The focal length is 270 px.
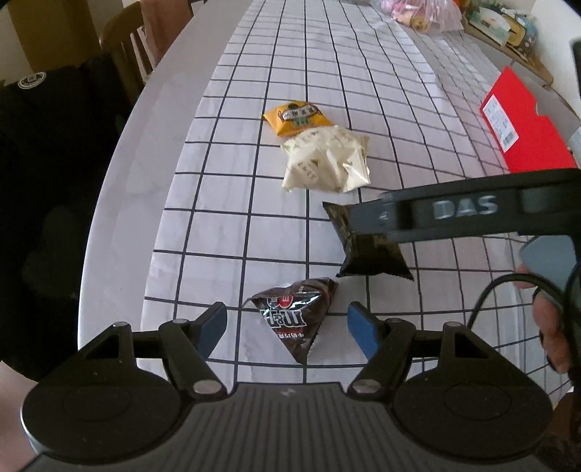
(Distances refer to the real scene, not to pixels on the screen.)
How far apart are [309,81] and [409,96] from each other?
0.142 metres

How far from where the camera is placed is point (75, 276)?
1.106 ft

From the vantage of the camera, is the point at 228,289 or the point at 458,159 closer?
the point at 228,289

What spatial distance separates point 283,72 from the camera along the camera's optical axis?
0.303m

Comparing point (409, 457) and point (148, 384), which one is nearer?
point (409, 457)

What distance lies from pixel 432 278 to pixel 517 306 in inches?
4.78

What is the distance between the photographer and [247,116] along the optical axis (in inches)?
10.29

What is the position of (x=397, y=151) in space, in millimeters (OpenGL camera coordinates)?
(116, 96, -261)

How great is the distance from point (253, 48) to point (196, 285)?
0.349m

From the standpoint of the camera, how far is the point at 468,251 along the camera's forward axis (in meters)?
0.221

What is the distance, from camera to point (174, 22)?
53.4 cm

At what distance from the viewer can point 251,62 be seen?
0.308 m

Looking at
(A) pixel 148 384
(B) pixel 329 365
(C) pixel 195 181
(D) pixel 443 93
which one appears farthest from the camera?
(D) pixel 443 93

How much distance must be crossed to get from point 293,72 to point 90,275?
32.6cm

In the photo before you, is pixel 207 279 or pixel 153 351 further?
pixel 207 279

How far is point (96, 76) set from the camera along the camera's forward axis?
0.411m

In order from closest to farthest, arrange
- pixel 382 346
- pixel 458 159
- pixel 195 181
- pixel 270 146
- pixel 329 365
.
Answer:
pixel 382 346, pixel 329 365, pixel 195 181, pixel 270 146, pixel 458 159

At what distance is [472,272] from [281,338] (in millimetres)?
188

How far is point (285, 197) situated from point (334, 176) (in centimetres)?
4.4

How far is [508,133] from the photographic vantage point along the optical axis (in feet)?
0.900

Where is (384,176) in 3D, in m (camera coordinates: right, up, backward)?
(0.092, 0.063, -0.245)

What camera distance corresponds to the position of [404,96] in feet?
1.018

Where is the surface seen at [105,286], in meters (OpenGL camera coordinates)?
(-0.145, -0.035, -0.179)
